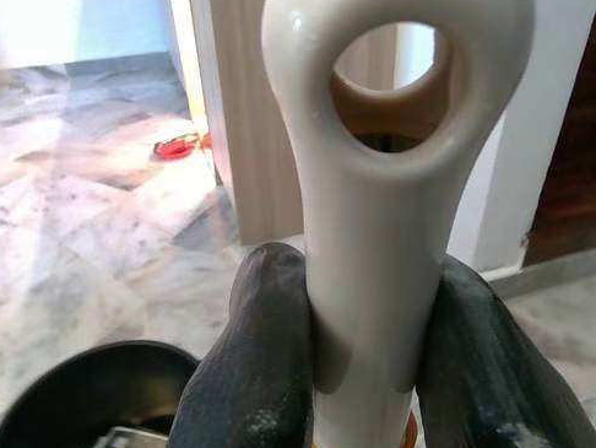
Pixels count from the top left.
### How far away does the broom handle at (384, 198) sit from the point where this was shot?
2.4 in.

### what is distance between the surface at (70, 225) and the broom handle at (384, 198)
62.0 in.

### I'd like the distance from the camera to the surface at (373, 335).
3.0 in.

### Depth of the surface at (440, 264) from the viewer?
2.9 in.

### Would you say the surface at (70, 225) sits under 98 in away from the camera? (yes/no)
Yes.

### Checking: how far is the surface at (281, 278) from my camera right now?
3.2 in.

### What distance is the surface at (222, 17) from the camera at?
41.6 in.

### Give the depth of the surface at (405, 224) relative to the camera.
2.5 in.

